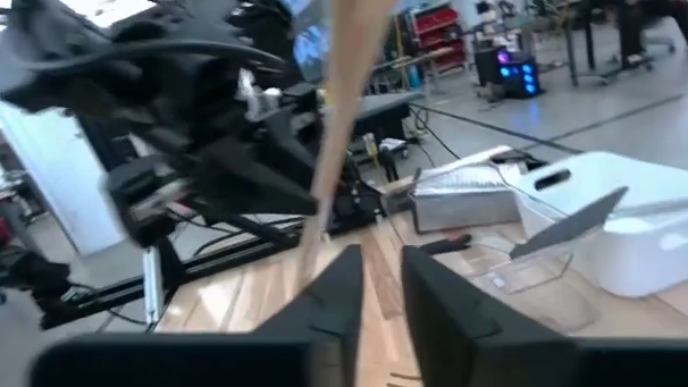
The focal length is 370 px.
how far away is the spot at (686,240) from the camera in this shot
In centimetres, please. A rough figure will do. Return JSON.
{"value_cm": 34}
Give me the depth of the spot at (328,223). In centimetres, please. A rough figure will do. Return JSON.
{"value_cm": 73}
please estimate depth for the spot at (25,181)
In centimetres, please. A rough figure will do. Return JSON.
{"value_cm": 352}
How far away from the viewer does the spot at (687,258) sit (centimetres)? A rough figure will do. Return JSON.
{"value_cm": 35}
